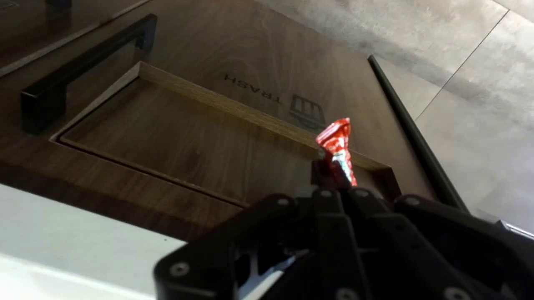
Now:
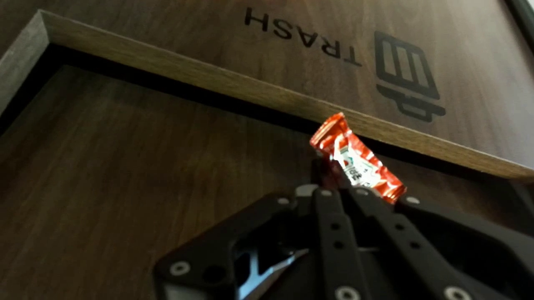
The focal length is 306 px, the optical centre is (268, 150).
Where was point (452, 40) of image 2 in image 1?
[341, 105]
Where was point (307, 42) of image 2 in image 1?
[254, 90]
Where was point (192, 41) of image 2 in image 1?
[199, 80]
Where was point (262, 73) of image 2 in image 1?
[230, 96]
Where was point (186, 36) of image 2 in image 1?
[196, 78]
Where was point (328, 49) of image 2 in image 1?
[265, 95]
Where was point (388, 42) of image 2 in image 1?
[300, 98]
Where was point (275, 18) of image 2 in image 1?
[239, 80]
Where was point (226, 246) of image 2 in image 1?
on the gripper
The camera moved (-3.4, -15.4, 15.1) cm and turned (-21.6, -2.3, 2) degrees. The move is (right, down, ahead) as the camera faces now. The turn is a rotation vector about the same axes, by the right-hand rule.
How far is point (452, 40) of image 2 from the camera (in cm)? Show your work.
Same point in image 1: (341, 105)
Lens distortion: small
Without the rotation = (341, 105) rotated by (21.6, 2.3, -2) degrees = (362, -31)
Disparity in x = 362 − 452 = -90 px
Pixels from centre = 362 − 268 = 94 px
Depth = (focal length × move right − pixels from centre × move ahead) ÷ disparity = (306 × (-3.4) − 94 × 15.1) ÷ (-90) = (-1040.4 − 1419.4) ÷ (-90) = -2459.8 ÷ (-90) = 27.3 cm
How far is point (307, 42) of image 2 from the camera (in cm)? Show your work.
Same point in image 1: (254, 90)
Lens distortion: small
Without the rotation = (254, 90) rotated by (21.6, 2.3, -2) degrees = (260, -46)
Disparity in y = -46 − 42 = -88 px
Pixels from centre = -46 − 150 = -196 px
Depth = (focal length × move down − pixels from centre × move ahead) ÷ disparity = (306 × (-15.4) − (-196) × 15.1) ÷ (-88) = (-4712.4 − (-2959.6)) ÷ (-88) = -1752.8 ÷ (-88) = 19.9 cm
